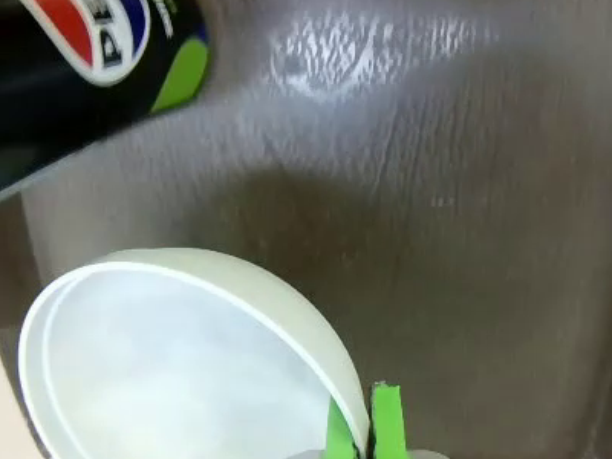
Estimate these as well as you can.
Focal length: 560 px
How much extra distance from the camera does the surface at (182,323) have compared with the can near (16,57)? Measure in centimetres. Format: JSON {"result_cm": 7.7}
Is it more than 40 cm from the camera to the surface at (537,201)? Format: JSON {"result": false}
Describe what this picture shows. A gripper with bright green fingertips is at the rim of a white bowl on a shiny brown surface, with a black Pepsi can lying nearby.
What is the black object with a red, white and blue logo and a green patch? It is a Pepsi can.
Distance of the surface at (568,218) from camera < 30 cm? Format: JSON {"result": true}
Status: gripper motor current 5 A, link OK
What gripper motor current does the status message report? The reported gripper motor current is 5 A.
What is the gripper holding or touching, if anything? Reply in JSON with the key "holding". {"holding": "white bowl"}
